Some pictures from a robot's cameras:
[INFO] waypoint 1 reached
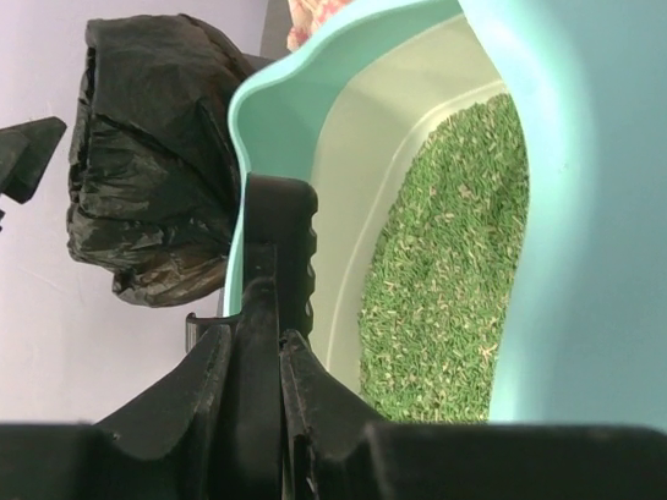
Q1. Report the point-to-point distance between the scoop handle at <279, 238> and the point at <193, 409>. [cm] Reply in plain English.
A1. It comes to 10.4 cm.

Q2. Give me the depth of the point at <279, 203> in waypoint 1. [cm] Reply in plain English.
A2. Estimated at 18.6 cm.

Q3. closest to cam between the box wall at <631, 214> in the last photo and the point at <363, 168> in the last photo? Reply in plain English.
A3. The nearer one is the box wall at <631, 214> in the last photo.

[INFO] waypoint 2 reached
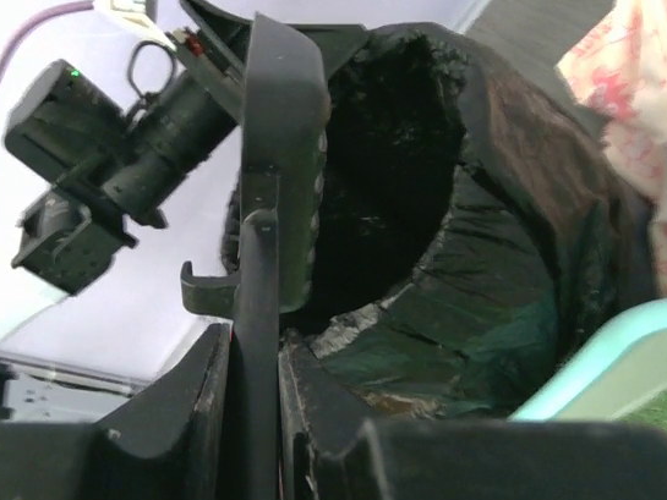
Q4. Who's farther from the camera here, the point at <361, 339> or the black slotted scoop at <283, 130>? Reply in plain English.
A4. The point at <361, 339>, it's more distant.

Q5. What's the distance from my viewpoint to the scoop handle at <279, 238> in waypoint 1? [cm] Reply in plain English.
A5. I'd estimate 18.2 cm.

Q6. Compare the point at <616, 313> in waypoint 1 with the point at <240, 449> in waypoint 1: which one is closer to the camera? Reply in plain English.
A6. I'd say the point at <240, 449> in waypoint 1.

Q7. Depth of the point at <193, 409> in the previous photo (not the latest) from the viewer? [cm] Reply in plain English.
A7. Close to 8.2 cm.

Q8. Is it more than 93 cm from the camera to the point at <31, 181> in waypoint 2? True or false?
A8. false

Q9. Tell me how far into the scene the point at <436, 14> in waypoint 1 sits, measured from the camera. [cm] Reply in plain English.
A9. Its depth is about 28.0 cm.

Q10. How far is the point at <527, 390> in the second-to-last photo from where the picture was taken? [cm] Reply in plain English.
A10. Depth: 16.4 cm.

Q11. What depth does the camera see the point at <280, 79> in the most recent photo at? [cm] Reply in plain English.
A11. 15.7 cm.

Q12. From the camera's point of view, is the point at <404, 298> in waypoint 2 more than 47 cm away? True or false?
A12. false

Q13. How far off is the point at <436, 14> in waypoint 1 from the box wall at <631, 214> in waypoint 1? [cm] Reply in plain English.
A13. 16.1 cm or so.

